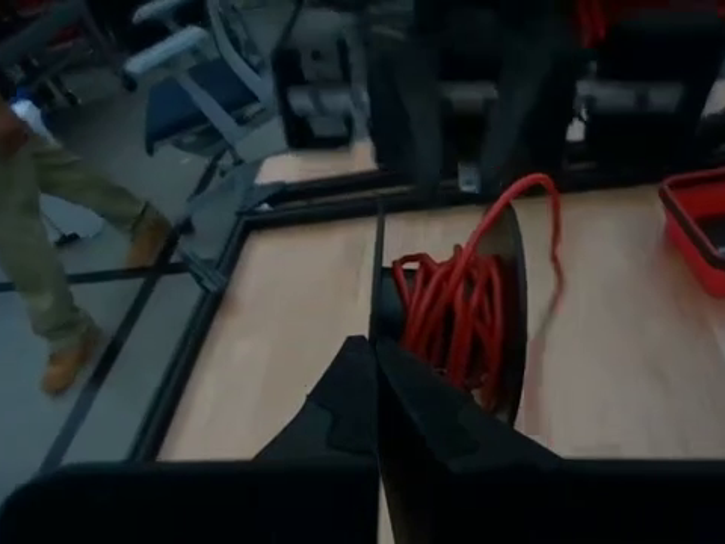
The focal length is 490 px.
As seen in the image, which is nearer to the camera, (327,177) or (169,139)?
(327,177)

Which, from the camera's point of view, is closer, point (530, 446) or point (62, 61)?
point (530, 446)

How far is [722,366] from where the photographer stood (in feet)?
1.25

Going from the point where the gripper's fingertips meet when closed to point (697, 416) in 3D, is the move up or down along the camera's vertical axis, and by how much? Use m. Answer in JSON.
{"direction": "down", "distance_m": 0.083}

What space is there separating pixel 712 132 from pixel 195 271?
0.56 meters

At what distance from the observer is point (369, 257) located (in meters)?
0.56

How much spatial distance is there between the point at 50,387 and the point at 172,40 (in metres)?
1.22

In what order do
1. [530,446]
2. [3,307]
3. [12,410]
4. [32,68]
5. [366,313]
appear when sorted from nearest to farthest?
[530,446], [366,313], [12,410], [3,307], [32,68]

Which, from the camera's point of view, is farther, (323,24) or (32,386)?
(32,386)

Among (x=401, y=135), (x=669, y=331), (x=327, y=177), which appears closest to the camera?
(x=401, y=135)

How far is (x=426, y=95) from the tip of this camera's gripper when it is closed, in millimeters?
125

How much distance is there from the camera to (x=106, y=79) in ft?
13.10

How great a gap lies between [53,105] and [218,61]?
2.74 metres

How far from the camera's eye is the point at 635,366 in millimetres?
397

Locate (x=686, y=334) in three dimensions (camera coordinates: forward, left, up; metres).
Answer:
(0.406, -0.261, -0.051)

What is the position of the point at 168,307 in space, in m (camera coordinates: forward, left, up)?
(1.792, 0.729, -0.133)

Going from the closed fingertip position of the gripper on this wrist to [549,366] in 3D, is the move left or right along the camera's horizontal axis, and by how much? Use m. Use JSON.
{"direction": "right", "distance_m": 0.151}

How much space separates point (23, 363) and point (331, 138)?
2024 millimetres

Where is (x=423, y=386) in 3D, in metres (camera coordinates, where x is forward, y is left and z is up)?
(0.080, -0.010, -0.019)

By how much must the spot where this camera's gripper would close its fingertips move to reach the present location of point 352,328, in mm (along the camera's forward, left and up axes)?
(386, 14, -37)

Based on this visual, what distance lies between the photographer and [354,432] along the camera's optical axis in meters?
0.06

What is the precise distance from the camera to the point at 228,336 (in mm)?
529

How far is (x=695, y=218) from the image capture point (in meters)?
0.47

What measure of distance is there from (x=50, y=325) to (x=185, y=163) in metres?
1.25

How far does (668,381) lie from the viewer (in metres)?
0.38

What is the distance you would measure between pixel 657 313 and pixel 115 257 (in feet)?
7.11

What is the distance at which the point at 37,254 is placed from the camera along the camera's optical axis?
147.9cm
